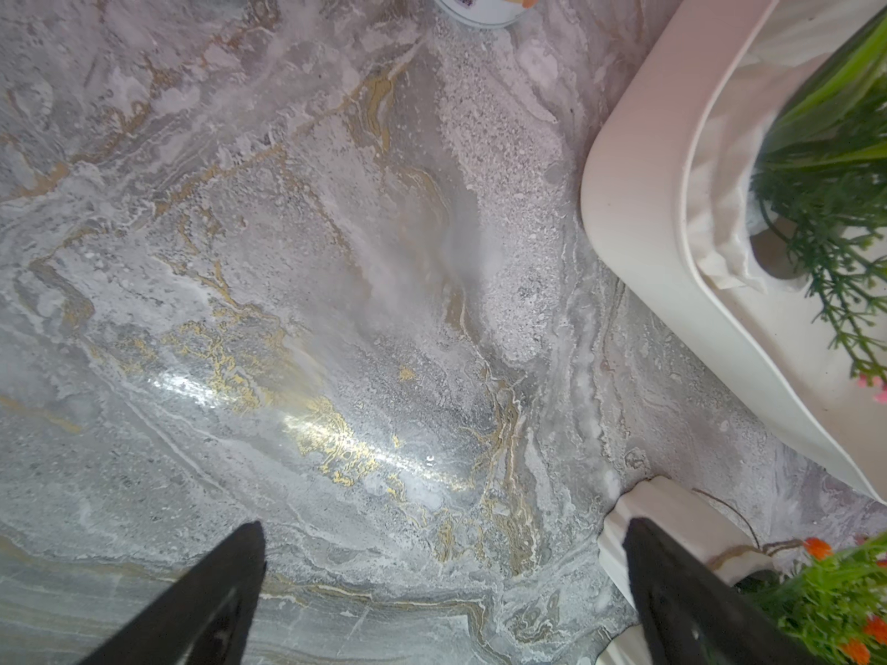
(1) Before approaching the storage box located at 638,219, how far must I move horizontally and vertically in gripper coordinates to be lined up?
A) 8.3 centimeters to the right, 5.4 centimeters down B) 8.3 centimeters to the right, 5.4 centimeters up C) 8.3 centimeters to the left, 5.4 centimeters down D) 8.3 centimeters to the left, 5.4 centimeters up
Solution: B
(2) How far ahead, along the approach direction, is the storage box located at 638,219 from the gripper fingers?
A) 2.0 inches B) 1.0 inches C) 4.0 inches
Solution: C
